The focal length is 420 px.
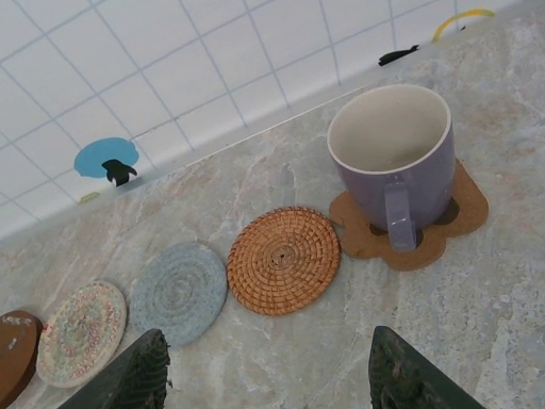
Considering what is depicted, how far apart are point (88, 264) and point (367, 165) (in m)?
0.333

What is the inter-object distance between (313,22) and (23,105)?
34.6 cm

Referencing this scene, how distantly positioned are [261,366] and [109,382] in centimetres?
27.7

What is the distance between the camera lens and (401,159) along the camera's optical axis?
0.376m

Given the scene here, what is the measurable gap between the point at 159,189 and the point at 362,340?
0.309 metres

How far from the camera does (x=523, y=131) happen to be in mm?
362

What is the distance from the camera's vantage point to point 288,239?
1.255 ft

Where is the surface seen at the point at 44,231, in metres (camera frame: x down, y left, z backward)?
(0.037, 0.310, -0.553)

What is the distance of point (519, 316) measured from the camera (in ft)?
0.922

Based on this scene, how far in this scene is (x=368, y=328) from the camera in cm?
31.4

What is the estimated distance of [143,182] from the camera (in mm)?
561

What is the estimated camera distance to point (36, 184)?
0.556m

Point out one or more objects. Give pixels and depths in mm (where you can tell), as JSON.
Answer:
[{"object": "pale speckled coaster", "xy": [81, 332], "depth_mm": 410}, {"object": "woven orange coaster", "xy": [283, 260], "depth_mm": 372}, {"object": "purple mug", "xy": [395, 161]}, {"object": "cork coaster", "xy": [458, 214], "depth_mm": 333}, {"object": "grey-blue coaster", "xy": [179, 292], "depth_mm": 393}]

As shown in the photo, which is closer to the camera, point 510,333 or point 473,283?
point 510,333

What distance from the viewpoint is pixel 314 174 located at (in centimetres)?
42.4

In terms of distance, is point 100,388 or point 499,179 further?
point 499,179

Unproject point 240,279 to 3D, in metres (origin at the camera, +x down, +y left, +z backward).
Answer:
(0.068, 0.030, -0.377)

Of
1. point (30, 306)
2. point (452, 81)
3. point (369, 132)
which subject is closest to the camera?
point (369, 132)
